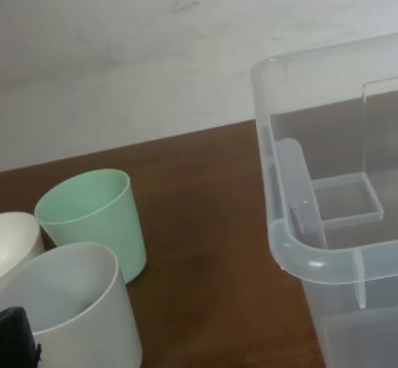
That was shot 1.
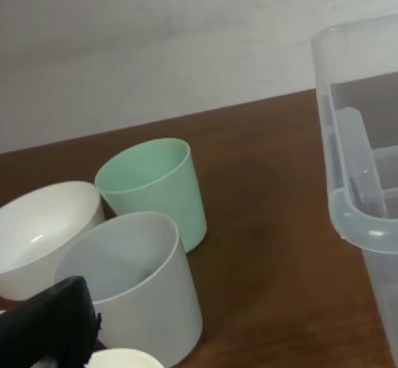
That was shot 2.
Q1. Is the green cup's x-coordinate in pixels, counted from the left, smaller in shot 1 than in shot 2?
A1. Yes.

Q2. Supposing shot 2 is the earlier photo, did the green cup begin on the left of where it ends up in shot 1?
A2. No.

